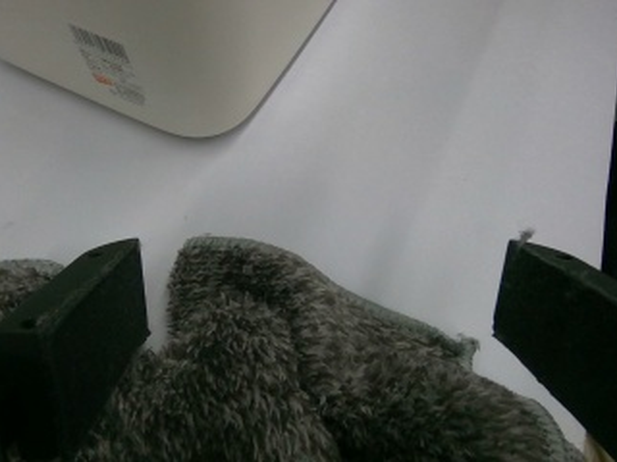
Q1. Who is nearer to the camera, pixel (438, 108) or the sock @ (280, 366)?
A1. sock @ (280, 366)

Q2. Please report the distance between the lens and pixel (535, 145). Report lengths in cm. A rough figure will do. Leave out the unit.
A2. 22

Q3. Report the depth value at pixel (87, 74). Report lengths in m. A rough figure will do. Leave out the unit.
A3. 0.18

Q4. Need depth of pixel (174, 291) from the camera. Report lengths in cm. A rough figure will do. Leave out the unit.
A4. 17

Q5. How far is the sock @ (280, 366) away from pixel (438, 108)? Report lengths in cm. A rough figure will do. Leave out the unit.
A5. 17

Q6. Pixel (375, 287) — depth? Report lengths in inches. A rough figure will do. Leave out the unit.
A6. 7

